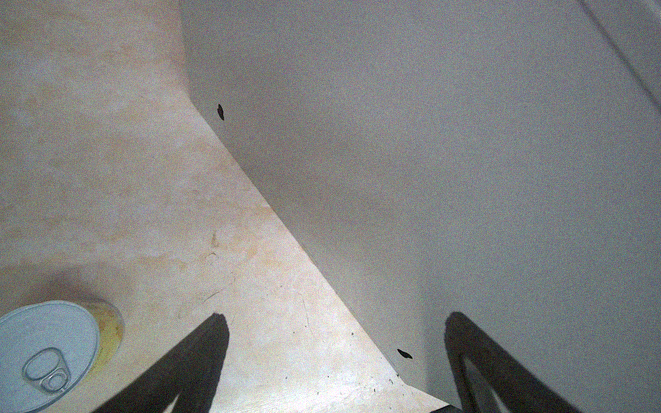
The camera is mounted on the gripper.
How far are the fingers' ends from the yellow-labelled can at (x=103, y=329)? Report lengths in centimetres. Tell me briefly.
Around 24.0cm to the yellow-labelled can at (x=103, y=329).
